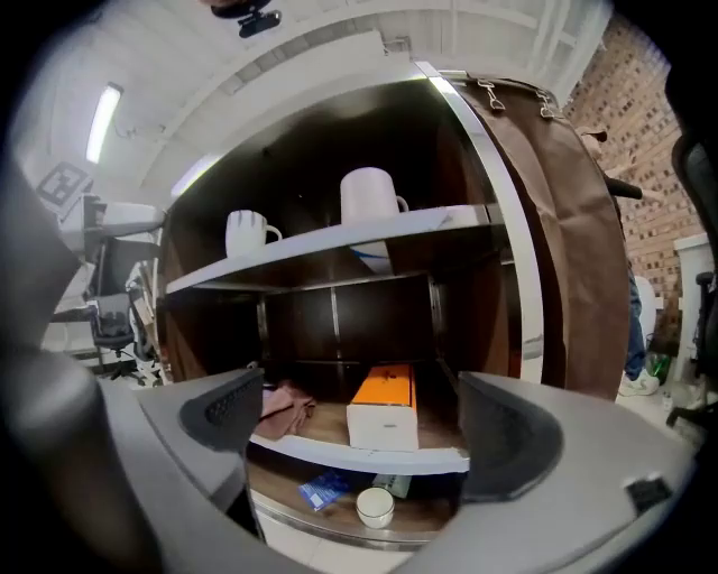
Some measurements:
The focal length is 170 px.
(1) At which pixel can you see an orange-topped box, and how far away, in centimetres?
Solution: (384, 407), 16.7 cm
(2) Can you see a crumpled reddish cloth?
Solution: Yep
